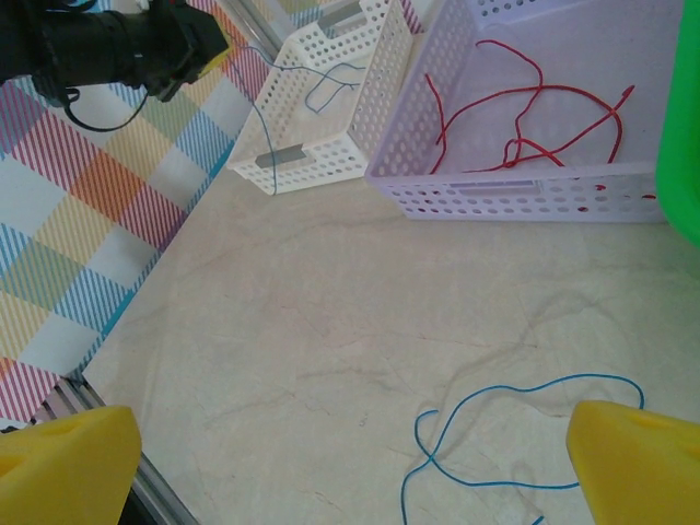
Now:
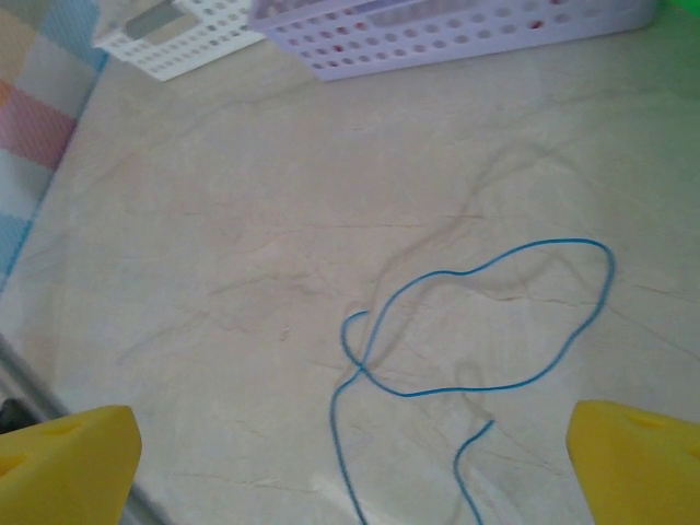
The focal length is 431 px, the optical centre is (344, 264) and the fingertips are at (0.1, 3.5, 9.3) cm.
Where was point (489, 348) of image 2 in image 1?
[541, 454]
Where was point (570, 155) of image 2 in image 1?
[609, 308]
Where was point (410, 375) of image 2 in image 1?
[473, 469]
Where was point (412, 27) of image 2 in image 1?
[490, 198]
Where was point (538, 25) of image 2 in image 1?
[585, 210]
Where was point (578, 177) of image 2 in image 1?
[615, 327]
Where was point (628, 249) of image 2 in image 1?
[654, 389]
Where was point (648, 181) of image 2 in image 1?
[669, 337]
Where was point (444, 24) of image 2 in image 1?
[514, 200]
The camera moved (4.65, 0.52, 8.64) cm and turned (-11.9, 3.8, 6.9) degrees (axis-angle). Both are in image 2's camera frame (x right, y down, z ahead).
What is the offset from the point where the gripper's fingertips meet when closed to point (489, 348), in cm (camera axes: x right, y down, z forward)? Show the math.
Match in image 1: (541, 454)
Lens distortion: small, but there's too little parallax to triangulate reliably
Depth by eye: about 23.7 cm
Right of the camera = (x - centre x) * depth / focal length = (489 - 344) * 23.7 / 431 = 8.0 cm
Down from the camera = (y - centre y) * depth / focal length = (348 - 264) * 23.7 / 431 = 4.6 cm
Offset = (right, down, depth) - fingertips = (8.0, 4.6, 23.7) - (0.1, 3.5, 9.3) = (7.9, 1.1, 14.4) cm
Between the fingers? no
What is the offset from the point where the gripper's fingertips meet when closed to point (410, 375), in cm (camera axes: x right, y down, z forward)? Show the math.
Match in image 1: (473, 469)
Lens distortion: small
Without the rotation = (473, 469) rotated by (11.9, -3.8, -6.9) degrees = (451, 352)
Shift in x = 451 - 410 = 41 px
Pixels from centre = 451 - 344 = 107 px
Depth = (focal length * move right - pixels from centre * move ahead) / shift = (431 * 4.65 - 107 * 8.64) / 41 = (2004.15 - 924.48) / 41 = 1079.67 / 41 = 26.3 cm
Right of the camera = (x - centre x) * depth / focal length = (410 - 344) * 26.3 / 431 = 4.0 cm
Down from the camera = (y - centre y) * depth / focal length = (375 - 264) * 26.3 / 431 = 6.8 cm
Offset = (right, down, depth) - fingertips = (4.0, 6.8, 26.3) - (0.1, 3.5, 9.3) = (3.9, 3.3, 17.0) cm
Between the fingers? no
